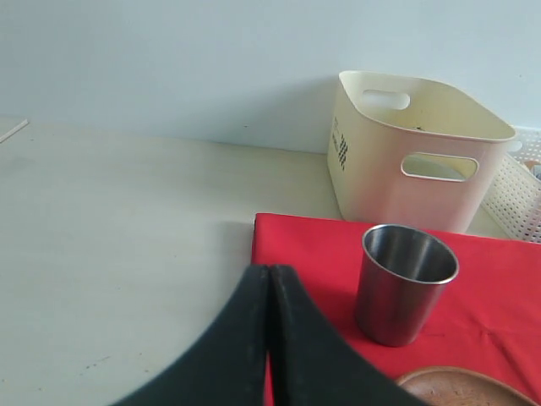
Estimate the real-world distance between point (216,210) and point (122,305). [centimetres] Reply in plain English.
About 17.5 cm, straight-line.
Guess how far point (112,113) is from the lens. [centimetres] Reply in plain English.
Somewhere near 66.5 cm.
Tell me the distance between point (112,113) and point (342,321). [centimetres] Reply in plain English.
That's roughly 49.4 cm.
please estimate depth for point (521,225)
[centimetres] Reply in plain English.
Approximately 51.8 cm.
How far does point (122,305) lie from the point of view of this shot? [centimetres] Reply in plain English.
It's 36.5 cm away.
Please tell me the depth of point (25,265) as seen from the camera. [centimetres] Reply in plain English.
Estimated at 39.5 cm.
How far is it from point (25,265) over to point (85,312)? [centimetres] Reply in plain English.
~9.0 cm
